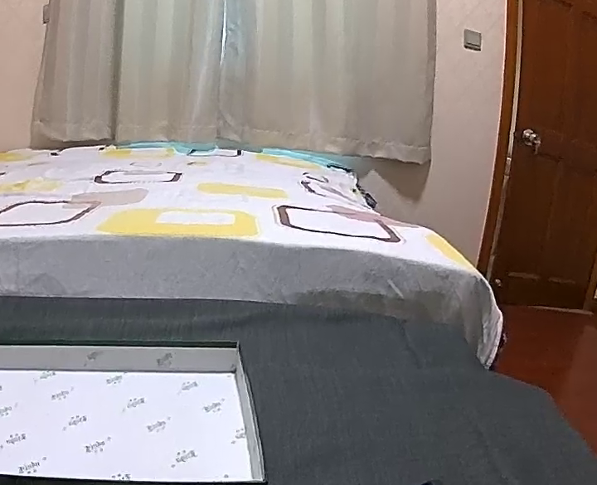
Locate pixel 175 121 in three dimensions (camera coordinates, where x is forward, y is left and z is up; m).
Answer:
(2.024, 0.485, 0.512)

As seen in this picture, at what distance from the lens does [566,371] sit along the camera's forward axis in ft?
6.021

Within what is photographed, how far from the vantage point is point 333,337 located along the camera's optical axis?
2.171 feet

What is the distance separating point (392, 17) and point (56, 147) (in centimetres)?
154.2

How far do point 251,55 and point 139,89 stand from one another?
0.473m

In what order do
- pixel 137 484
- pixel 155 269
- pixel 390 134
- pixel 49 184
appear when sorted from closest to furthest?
pixel 137 484, pixel 155 269, pixel 49 184, pixel 390 134

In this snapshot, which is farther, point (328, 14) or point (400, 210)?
point (400, 210)

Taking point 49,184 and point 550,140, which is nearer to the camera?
point 49,184

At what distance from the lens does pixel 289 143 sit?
6.820 feet

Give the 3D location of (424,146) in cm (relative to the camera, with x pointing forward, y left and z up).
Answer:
(218.1, -56.2, 43.5)

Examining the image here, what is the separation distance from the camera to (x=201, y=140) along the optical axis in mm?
2045

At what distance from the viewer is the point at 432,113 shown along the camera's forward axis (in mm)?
2189

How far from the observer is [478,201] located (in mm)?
2338

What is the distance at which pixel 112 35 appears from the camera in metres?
1.917

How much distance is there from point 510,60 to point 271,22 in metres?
1.108

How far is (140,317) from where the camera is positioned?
25.82 inches

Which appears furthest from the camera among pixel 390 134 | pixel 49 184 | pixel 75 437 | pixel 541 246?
pixel 541 246

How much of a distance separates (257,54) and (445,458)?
6.091ft

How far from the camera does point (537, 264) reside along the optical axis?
2.428 meters

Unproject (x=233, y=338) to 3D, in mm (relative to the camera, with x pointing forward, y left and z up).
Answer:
(625, 81, -120)

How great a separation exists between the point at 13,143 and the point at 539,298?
268.5cm

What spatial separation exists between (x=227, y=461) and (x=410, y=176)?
6.630ft
